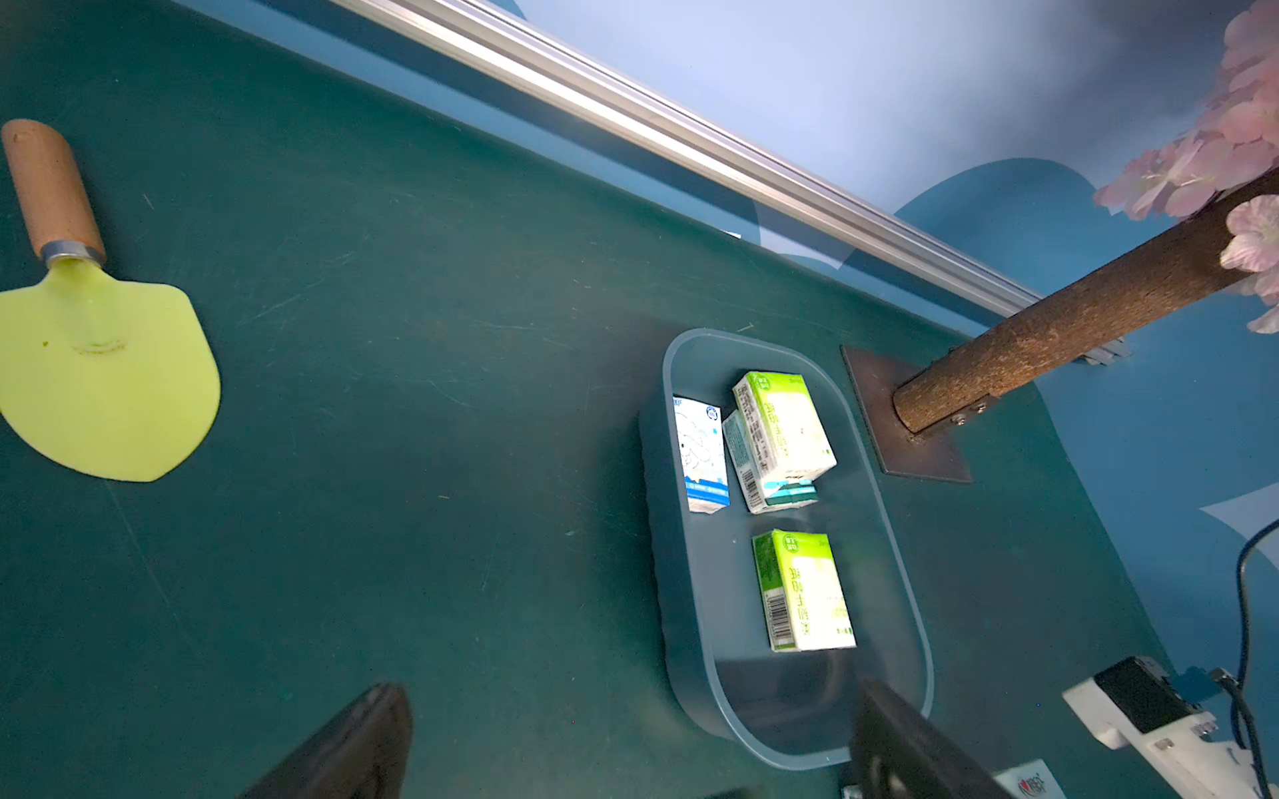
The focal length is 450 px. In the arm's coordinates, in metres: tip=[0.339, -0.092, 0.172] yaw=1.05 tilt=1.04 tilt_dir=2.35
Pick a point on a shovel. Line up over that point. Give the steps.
Shovel: at (103, 381)
Where the gripper would land: (501, 688)
Error right in the picture ≈ -0.193 m
Error up in the picture ≈ 0.114 m
Picture right, in the arm's axes = (cos(yaw), sin(yaw)) = (cos(1.05), sin(1.05)) = (0.498, 0.867)
Picture up, in the arm's axes = (-sin(yaw), cos(yaw)) = (-0.867, 0.498)
Move = error right * picture right + error up * picture up = -0.193 * (0.498, 0.867) + 0.114 * (-0.867, 0.498) = (-0.195, -0.111) m
Target = tip + move = (0.339, -0.092) + (-0.195, -0.111) = (0.144, -0.203) m
Length of the move = sqrt((-0.195)^2 + (-0.111)^2) = 0.224 m
Already lined up (within 0.02 m)? 0.224 >= 0.02, so no
